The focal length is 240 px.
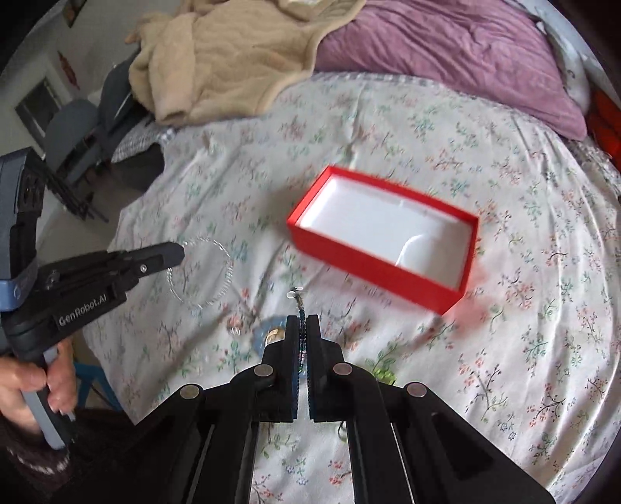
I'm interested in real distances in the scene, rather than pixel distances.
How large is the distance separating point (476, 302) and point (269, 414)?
0.788 ft

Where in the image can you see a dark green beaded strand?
(300, 304)

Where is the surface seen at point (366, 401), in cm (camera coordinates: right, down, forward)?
(1.9, 4.2, 6.1)

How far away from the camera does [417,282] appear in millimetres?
189

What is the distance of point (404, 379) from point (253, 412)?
182mm

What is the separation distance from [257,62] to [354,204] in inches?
21.94

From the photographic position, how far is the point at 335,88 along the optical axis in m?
0.395

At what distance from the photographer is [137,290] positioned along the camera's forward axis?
1.066ft

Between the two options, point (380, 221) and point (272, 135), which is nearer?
point (380, 221)

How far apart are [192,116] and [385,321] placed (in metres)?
0.691

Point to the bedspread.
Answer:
[504, 349]

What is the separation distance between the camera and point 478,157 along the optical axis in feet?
0.911

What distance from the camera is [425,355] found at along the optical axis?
194 mm

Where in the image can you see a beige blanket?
(233, 58)

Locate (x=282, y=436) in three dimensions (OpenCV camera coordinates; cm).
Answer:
(-2.0, 16.4, 18.0)

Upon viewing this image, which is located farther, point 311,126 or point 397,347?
point 311,126

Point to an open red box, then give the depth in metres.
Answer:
(372, 267), 0.214 metres

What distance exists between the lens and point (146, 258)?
0.150 metres

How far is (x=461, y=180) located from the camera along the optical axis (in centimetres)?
27.7

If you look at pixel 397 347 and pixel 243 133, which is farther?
pixel 243 133

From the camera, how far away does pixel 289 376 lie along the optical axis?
0.079 m
